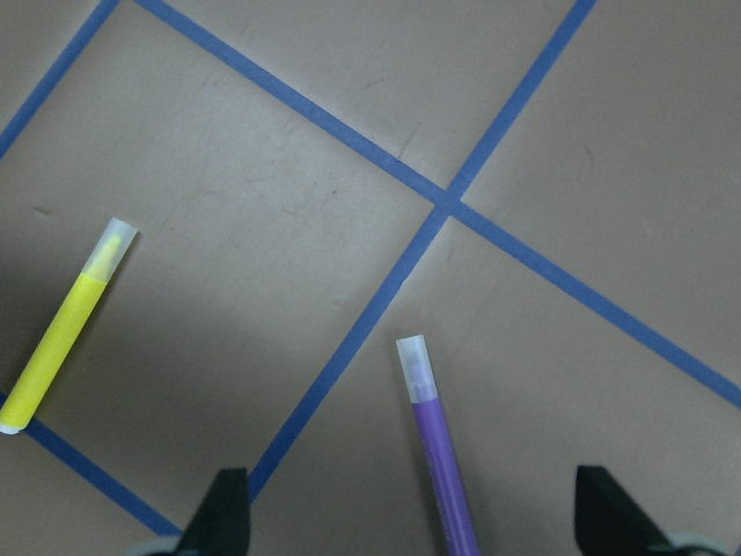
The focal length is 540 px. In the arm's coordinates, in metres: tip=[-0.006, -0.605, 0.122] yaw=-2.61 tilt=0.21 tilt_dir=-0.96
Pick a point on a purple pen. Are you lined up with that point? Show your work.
Purple pen: at (412, 350)
Going straight down, the gripper lands at: (400, 408)
Error right in the picture: about 0.008 m
Error up in the picture: about 0.033 m
Picture right, in the arm's axes = (cos(yaw), sin(yaw)) = (cos(-2.61), sin(-2.61)) = (-0.862, -0.507)
Picture up, in the arm's axes = (-sin(yaw), cos(yaw)) = (0.507, -0.862)
Move = error right * picture right + error up * picture up = 0.008 * (-0.862, -0.507) + 0.033 * (0.507, -0.862) = (0.010, -0.033) m
Goal = tip + move = (-0.006, -0.605) + (0.010, -0.033) = (0.004, -0.638) m
Distance to move = sqrt(0.010^2 + (-0.033)^2) = 0.034 m
Lined up (within 0.02 m)? 0.034 >= 0.02, so no
